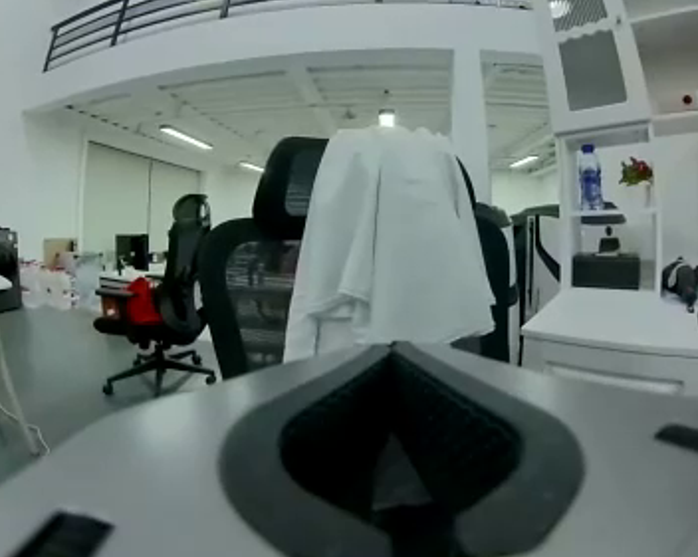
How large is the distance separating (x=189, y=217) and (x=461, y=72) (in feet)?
7.124

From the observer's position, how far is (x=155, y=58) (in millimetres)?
2087

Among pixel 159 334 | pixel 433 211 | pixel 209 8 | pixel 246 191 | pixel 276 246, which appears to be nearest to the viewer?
pixel 433 211

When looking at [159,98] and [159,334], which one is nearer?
[159,334]

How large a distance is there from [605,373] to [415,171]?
1.799 feet

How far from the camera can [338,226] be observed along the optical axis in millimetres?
393

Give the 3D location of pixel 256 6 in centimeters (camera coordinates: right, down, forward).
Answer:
(-97.2, -246.3, 204.6)

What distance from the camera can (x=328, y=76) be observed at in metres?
2.768

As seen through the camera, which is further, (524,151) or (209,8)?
(524,151)

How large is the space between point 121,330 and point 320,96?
308.2 cm

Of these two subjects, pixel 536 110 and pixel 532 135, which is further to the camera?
pixel 532 135

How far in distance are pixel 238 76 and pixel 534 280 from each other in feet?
10.919

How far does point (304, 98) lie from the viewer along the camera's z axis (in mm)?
3053

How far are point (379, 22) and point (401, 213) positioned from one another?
2.377 m

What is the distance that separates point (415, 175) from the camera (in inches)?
15.94

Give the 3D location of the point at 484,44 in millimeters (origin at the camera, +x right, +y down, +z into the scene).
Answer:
(1068, -1832, 1745)

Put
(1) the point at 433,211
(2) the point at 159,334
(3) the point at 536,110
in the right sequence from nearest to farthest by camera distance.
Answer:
(1) the point at 433,211
(2) the point at 159,334
(3) the point at 536,110

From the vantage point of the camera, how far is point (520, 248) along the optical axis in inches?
63.57

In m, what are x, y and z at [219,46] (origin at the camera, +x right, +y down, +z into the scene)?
(-1.199, -1.906, 2.001)

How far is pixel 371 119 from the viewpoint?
3.617 meters

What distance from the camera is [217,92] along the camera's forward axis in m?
3.003

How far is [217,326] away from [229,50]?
8.684 ft

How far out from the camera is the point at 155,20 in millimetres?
2149
